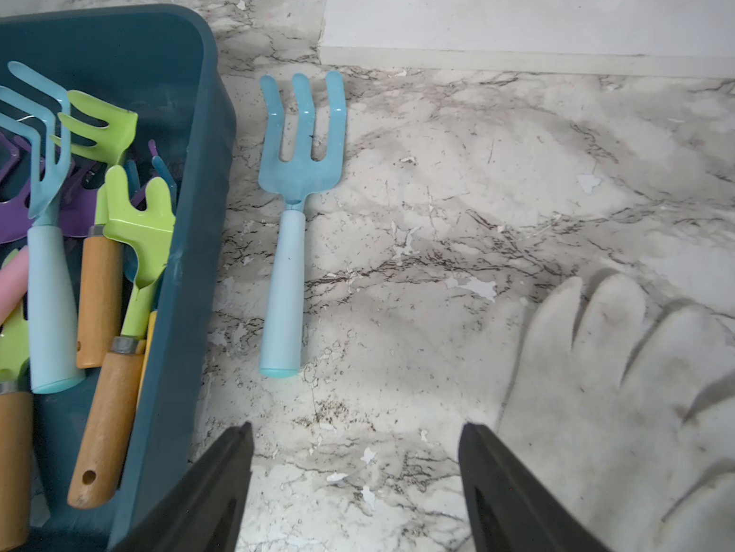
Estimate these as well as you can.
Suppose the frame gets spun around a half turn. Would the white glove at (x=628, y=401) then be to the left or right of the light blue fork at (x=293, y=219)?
left

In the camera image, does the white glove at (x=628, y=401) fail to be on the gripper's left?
yes

